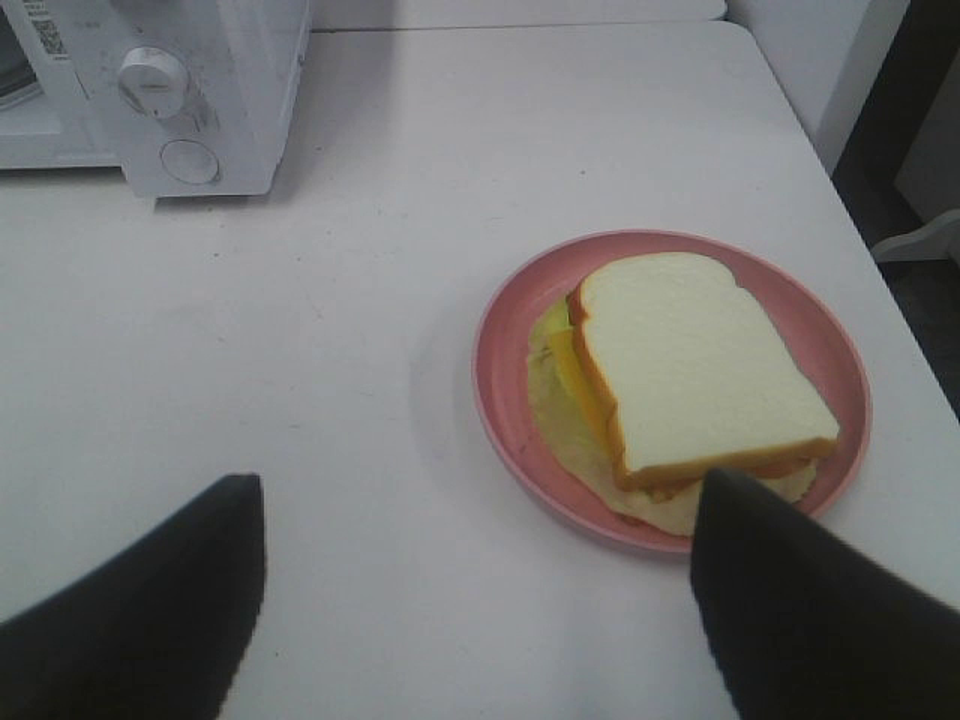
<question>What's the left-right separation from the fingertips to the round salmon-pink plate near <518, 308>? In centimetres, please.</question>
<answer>Right 2.9 cm.</answer>
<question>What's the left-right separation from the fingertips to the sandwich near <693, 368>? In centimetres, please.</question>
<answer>Right 11.0 cm.</answer>
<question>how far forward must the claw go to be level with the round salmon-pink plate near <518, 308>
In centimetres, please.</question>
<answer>Approx. 31.4 cm.</answer>
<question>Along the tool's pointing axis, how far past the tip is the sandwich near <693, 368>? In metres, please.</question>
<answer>Approx. 0.235 m.</answer>
